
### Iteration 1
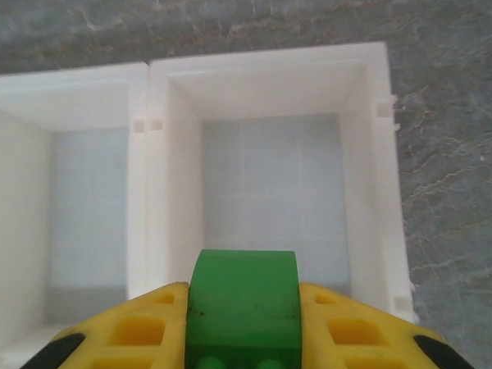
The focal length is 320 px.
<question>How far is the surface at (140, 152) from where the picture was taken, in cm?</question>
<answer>It's about 16.1 cm away.</answer>

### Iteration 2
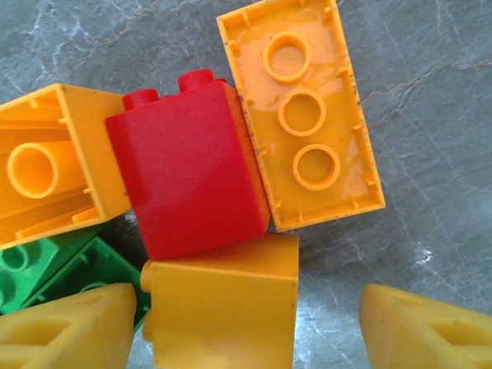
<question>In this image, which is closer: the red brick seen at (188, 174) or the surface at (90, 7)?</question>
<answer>The red brick seen at (188, 174), I think.</answer>
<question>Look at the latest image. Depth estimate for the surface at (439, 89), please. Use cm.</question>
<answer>Looks like 9.4 cm.</answer>

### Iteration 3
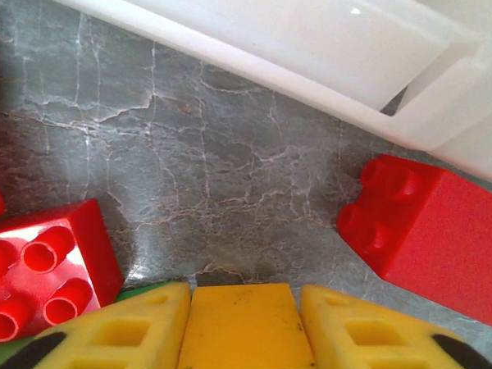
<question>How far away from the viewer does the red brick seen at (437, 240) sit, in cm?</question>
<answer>Close to 7.9 cm.</answer>
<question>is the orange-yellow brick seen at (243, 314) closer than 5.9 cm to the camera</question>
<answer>no</answer>
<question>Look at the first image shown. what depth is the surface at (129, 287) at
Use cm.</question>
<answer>The surface at (129, 287) sits about 15.4 cm away.</answer>
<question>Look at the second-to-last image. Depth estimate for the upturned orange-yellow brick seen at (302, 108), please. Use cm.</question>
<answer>About 9.1 cm from the camera.</answer>

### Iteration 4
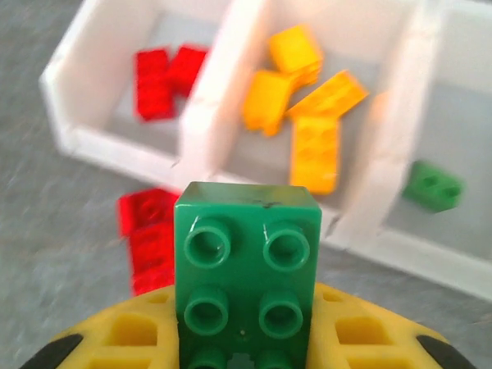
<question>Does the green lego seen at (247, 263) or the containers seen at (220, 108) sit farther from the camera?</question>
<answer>The containers, by depth.</answer>
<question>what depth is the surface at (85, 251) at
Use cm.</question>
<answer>It's roughly 27.5 cm from the lens.</answer>
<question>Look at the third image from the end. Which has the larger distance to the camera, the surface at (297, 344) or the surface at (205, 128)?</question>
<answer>I'd go with the surface at (297, 344).</answer>

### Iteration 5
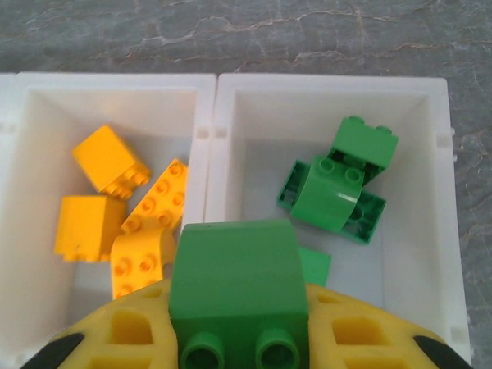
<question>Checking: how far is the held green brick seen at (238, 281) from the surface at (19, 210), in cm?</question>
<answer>approx 16.5 cm</answer>
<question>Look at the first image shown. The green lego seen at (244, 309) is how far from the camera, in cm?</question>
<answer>Looks like 7.8 cm.</answer>
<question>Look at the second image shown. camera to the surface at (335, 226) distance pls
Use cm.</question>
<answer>Approximately 10.6 cm.</answer>
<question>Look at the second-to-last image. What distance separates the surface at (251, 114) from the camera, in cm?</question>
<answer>The depth is 25.3 cm.</answer>
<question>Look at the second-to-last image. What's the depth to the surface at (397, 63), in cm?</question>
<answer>It's about 20.4 cm away.</answer>
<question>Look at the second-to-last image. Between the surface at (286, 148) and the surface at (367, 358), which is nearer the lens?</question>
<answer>It looks like the surface at (367, 358) is nearer.</answer>
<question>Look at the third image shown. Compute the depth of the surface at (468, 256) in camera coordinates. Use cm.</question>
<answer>It's about 8.1 cm away.</answer>
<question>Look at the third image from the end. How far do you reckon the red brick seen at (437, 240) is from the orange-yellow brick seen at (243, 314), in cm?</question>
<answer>About 5.4 cm.</answer>
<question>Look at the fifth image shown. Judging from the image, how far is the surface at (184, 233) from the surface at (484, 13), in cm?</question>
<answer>roughly 30.7 cm</answer>
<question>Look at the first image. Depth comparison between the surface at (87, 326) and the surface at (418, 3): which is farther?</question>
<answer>The surface at (418, 3) is further.</answer>
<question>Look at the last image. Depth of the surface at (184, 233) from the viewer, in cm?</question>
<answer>8.8 cm from the camera.</answer>
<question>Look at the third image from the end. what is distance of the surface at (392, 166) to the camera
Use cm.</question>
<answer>9.2 cm or so.</answer>
